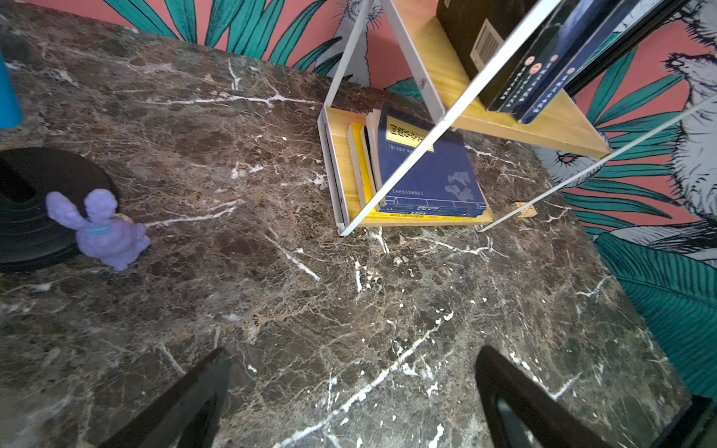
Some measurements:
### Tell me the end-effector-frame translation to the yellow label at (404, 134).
right by 8.0 cm, up by 2.5 cm, forward by 30.5 cm

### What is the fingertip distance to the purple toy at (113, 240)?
about 22.3 cm

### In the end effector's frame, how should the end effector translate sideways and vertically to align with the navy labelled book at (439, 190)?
right by 13.0 cm, down by 4.2 cm

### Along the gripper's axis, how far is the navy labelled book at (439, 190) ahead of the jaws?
about 27.2 cm

